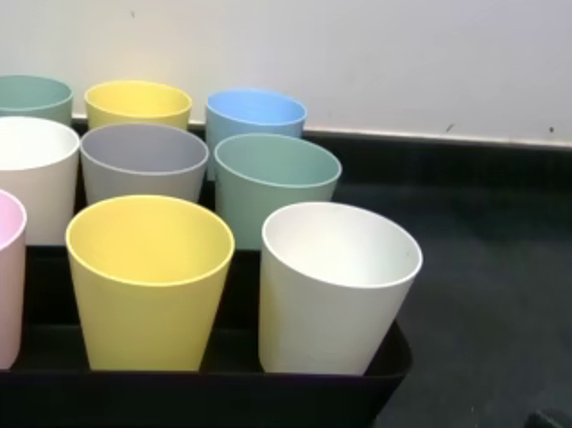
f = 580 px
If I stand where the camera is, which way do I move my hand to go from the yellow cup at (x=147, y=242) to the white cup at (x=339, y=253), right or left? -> Right
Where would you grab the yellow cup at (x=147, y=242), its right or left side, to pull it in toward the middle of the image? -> Right
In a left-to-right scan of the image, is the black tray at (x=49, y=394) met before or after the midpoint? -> Before
